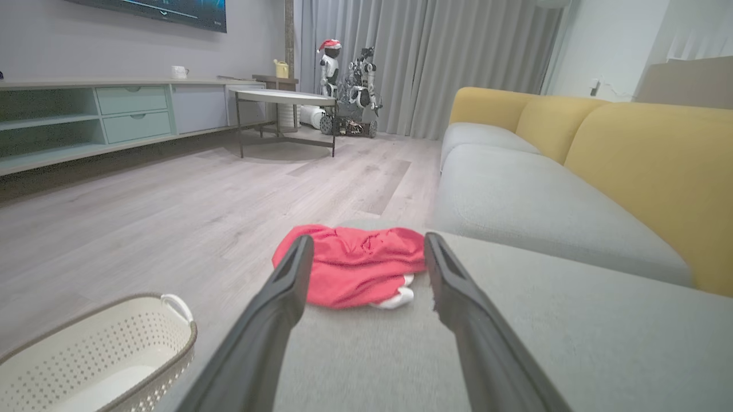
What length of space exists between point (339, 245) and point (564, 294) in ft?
1.04

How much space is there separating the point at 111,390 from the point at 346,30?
4.02m

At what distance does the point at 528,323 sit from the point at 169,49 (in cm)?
269.2

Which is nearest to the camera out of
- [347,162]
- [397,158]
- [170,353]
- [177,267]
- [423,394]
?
[423,394]

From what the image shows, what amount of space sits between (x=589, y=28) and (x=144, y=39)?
336.8cm

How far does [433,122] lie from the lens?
366.9cm

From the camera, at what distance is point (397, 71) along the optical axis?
3530 mm

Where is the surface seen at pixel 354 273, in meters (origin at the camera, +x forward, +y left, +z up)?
(0.347, 0.013, -0.069)

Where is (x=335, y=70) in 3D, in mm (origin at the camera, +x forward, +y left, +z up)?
(3436, 367, 1830)

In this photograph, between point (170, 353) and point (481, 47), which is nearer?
point (170, 353)

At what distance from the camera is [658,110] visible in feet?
3.04

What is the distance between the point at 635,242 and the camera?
629mm

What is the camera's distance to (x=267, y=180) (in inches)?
67.85

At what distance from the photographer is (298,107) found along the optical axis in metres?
3.39

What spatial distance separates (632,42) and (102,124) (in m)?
3.05

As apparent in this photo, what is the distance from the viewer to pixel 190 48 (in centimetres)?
214.5

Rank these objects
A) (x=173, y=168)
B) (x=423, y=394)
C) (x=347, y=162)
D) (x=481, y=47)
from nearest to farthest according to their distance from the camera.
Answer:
(x=423, y=394), (x=173, y=168), (x=347, y=162), (x=481, y=47)

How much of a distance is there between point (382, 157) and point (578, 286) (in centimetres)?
224.8

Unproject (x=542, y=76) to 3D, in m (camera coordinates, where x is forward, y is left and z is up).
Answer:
(3.170, -2.047, 1.644)

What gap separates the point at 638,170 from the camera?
2.941ft

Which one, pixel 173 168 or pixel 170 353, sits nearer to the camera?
pixel 170 353

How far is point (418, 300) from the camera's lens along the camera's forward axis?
349mm

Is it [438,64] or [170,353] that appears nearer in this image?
[170,353]
